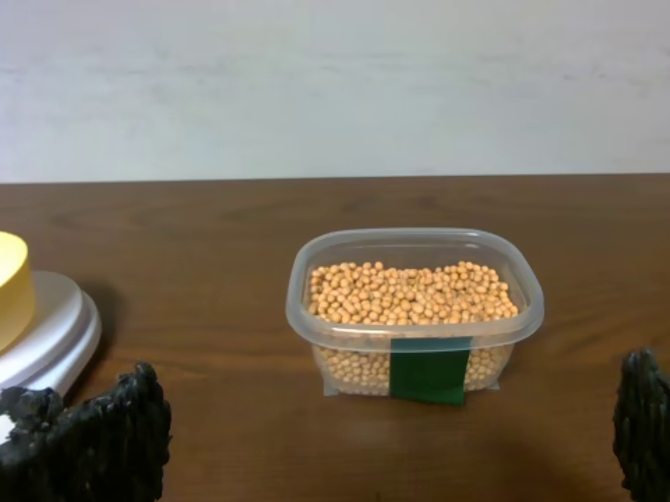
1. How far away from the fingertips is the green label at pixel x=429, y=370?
18.0 cm
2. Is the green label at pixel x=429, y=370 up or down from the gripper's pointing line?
down
